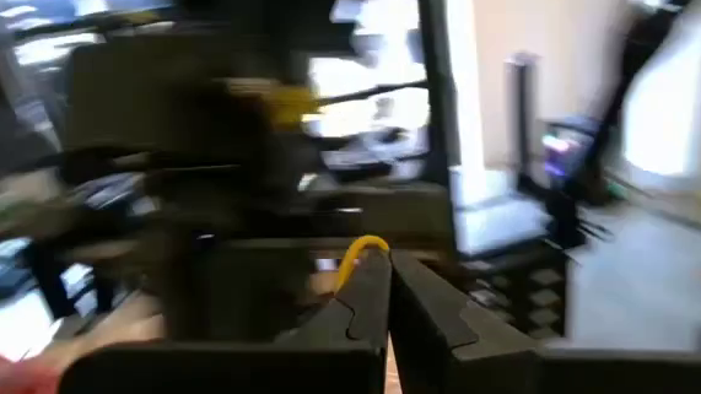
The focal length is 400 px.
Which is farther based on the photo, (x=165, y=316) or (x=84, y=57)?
(x=165, y=316)

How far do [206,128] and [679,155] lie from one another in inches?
106.84

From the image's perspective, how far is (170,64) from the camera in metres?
0.120

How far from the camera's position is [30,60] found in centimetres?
215.9

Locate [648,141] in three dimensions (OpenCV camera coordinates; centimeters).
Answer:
(169.2, -31.3, 222.2)

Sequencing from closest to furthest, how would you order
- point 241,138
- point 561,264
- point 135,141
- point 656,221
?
point 135,141 < point 241,138 < point 561,264 < point 656,221

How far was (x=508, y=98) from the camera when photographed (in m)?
2.452

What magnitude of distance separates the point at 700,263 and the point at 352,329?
6.502ft

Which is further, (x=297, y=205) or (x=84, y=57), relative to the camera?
(x=297, y=205)

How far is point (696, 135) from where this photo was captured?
205.2 cm

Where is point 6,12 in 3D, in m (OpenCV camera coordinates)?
(-1.799, -0.964, 2.072)

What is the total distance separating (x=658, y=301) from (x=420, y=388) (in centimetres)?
169.9

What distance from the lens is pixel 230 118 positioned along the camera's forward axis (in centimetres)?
13.3

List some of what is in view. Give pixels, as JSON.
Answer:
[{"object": "yellow rubber band", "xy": [352, 257]}]

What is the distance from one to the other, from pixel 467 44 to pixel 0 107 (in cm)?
266.8

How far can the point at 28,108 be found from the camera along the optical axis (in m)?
2.216

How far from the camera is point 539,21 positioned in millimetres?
2318

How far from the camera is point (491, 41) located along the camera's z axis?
7.727 ft
